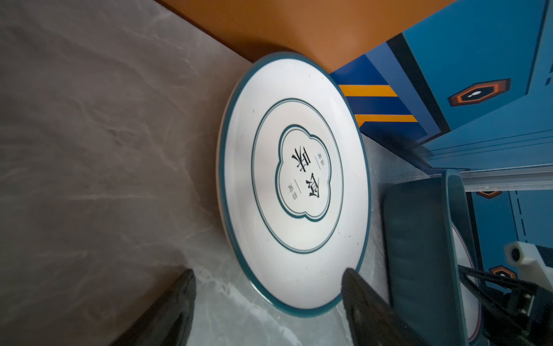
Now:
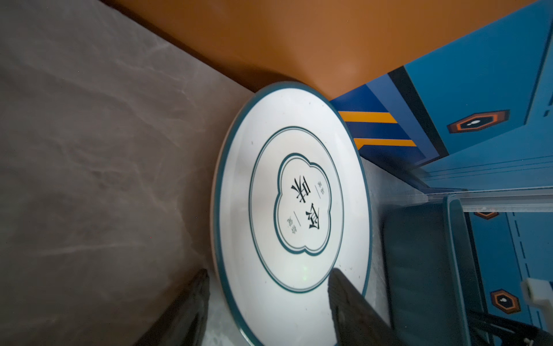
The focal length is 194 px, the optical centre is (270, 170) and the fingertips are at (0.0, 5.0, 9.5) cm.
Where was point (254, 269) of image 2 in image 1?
[258, 228]
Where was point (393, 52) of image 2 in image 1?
[391, 18]
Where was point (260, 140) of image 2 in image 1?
[261, 110]
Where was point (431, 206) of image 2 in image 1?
[430, 180]
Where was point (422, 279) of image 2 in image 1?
[419, 249]
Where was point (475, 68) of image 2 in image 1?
[473, 33]
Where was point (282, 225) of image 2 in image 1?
[284, 191]
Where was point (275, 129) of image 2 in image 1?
[275, 100]
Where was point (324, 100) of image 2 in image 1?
[323, 72]
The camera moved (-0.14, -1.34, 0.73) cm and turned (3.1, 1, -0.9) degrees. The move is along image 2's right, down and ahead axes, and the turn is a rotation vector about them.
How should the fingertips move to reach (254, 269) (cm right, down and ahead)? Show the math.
In image 1: (258, 228)
Lens distortion: small, but non-square pixels can throw off triangulation
Depth: about 11.0 cm
Right of the camera: about -0.9 cm
Down from the camera: about 5.3 cm
From the fingertips = (right, down, depth) - fingertips = (-0.9, 5.3, 11.0) - (0.0, 5.0, 9.5) = (-0.9, 0.3, 1.5) cm
Between the fingers? maybe
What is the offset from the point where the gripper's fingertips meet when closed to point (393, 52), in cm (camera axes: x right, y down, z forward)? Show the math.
In image 1: (391, 18)
Lens distortion: small, but non-square pixels can throw off triangulation
Depth: about 12.6 cm
Right of the camera: about 8.1 cm
Down from the camera: about -7.2 cm
From the fingertips = (right, down, depth) - fingertips = (8.1, -7.2, 12.6) - (0.0, 5.0, 9.5) = (8.1, -12.2, 3.1) cm
Between the fingers? no
